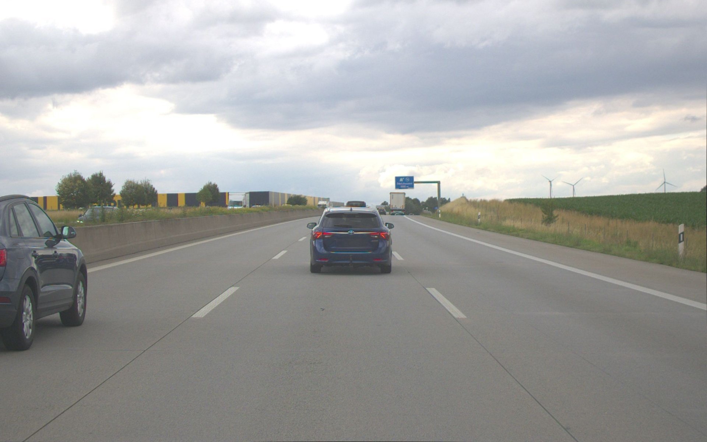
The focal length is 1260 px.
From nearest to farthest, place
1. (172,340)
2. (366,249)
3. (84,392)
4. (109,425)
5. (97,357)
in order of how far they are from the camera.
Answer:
(109,425)
(84,392)
(97,357)
(172,340)
(366,249)

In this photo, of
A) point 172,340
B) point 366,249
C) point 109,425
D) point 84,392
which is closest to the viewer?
point 109,425

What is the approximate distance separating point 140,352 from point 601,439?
5.85 m

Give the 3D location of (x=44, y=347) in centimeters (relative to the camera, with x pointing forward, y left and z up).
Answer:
(1318, 321, -136)

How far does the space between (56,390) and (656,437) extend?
188 inches

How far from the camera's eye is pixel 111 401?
9.58 meters

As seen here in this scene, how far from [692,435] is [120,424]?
3.85m

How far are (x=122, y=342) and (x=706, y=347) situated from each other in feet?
20.8

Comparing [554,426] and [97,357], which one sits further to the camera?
[97,357]

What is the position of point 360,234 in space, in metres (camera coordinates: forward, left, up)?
(25.13, -0.18, -0.34)

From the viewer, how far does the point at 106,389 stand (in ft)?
33.5

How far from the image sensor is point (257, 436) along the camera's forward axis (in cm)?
820

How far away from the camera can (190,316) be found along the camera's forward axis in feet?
54.9

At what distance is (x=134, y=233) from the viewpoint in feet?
121

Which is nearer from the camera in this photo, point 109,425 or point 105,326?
point 109,425

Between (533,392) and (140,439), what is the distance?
3.61 m

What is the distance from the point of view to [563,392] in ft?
33.8

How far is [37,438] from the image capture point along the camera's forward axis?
26.8 ft

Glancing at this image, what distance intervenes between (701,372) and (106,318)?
8.04 meters

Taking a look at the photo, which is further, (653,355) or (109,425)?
(653,355)

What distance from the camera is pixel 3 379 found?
35.3 feet

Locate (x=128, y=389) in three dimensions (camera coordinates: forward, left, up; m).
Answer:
(10.32, 1.82, -1.40)

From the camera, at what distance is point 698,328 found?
51.9ft
